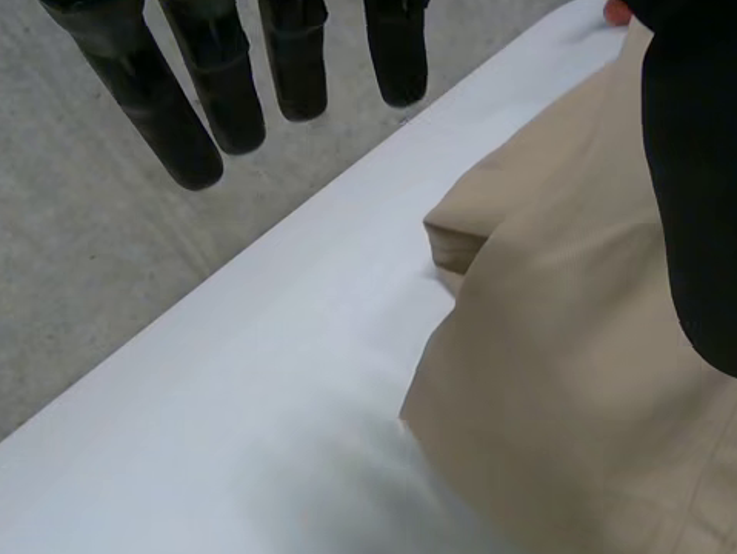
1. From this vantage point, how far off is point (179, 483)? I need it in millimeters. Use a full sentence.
In camera coordinates, point (179, 483) has a depth of 404 mm.
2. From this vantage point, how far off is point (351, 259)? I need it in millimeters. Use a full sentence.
In camera coordinates, point (351, 259) has a depth of 532 mm.
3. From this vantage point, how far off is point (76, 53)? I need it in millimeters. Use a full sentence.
In camera coordinates, point (76, 53) has a depth of 578 mm.
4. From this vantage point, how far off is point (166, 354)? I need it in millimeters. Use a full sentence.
In camera coordinates, point (166, 354) has a depth of 562 mm.
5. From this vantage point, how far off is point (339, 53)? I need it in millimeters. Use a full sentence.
In camera coordinates, point (339, 53) has a depth of 720 mm.
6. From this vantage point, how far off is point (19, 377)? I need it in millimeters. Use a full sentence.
In camera coordinates, point (19, 377) has a depth of 587 mm.
